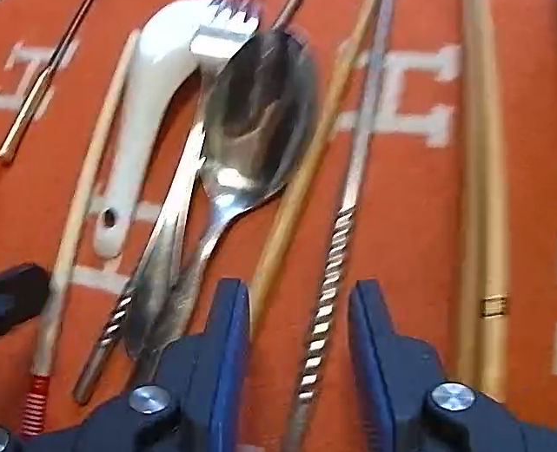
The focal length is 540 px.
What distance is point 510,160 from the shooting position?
165mm

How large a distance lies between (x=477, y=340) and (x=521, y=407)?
0.082 ft

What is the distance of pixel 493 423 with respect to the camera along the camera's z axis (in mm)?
75

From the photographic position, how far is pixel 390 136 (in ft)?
0.58

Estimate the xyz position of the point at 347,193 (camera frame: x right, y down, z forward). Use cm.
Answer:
(2.2, -1.1, 17.2)

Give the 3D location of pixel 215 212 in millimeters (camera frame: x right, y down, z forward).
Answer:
(-21, -5, 178)

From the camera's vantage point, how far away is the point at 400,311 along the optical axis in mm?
157

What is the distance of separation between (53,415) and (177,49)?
0.14 m

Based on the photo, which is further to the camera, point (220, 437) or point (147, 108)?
point (147, 108)

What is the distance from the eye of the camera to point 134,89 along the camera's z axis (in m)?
0.20

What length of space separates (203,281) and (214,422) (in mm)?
95

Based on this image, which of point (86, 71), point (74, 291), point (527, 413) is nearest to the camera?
point (527, 413)

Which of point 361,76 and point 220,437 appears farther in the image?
point 361,76

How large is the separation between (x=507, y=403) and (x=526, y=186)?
0.229ft

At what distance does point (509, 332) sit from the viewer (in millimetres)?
146

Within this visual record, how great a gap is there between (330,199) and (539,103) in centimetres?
8.2

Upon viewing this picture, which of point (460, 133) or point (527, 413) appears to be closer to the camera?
point (527, 413)

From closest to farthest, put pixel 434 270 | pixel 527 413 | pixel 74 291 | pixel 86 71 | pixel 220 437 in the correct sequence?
pixel 220 437 < pixel 527 413 < pixel 434 270 < pixel 74 291 < pixel 86 71

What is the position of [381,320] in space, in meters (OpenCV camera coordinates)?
(0.021, 0.019, 0.106)

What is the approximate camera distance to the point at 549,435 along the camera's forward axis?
0.250ft

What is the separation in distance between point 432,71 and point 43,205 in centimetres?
16.2

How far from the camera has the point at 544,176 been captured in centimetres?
16.0

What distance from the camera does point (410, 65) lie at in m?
0.19
